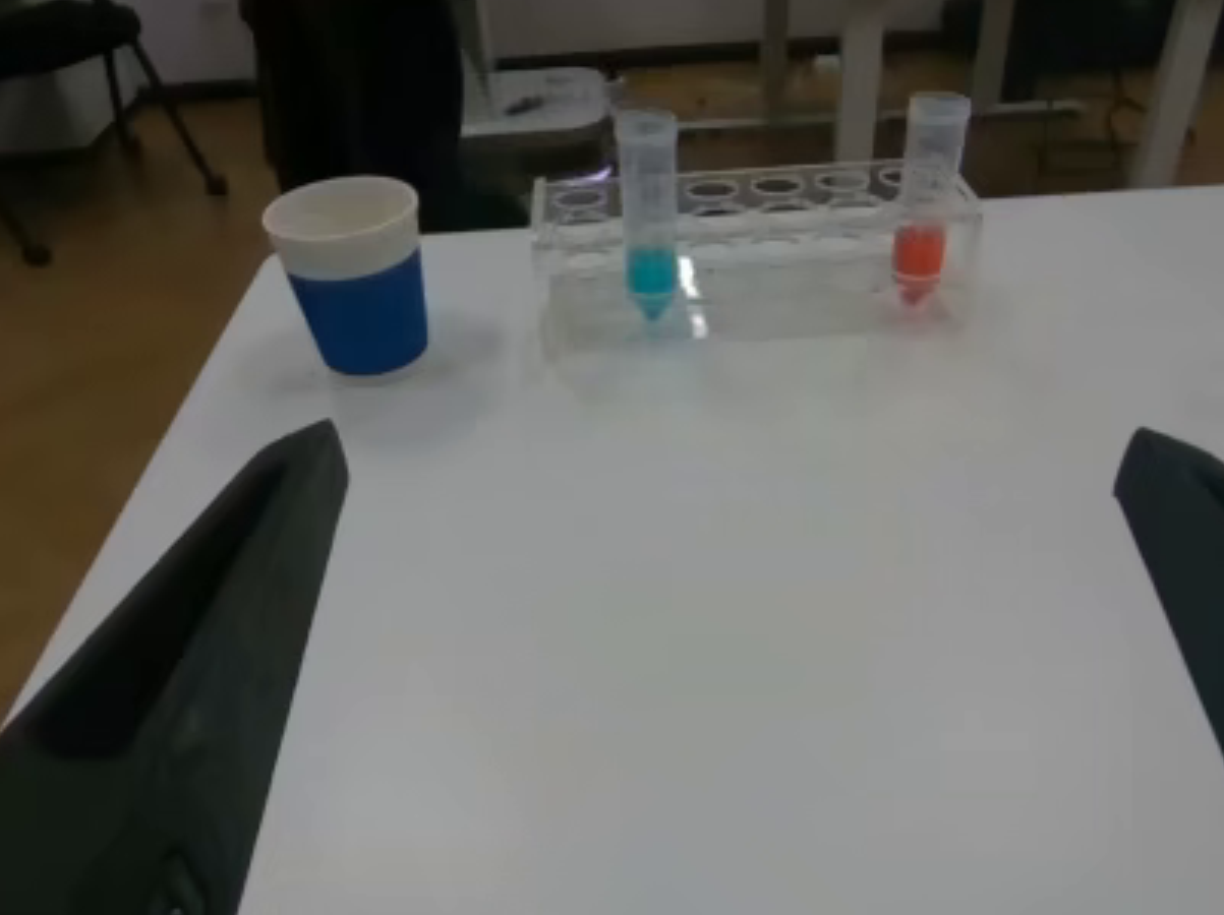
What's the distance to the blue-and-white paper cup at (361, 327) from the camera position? 0.510 m.
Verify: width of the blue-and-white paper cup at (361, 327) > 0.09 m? No.
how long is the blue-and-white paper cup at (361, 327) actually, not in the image 0.102 m.
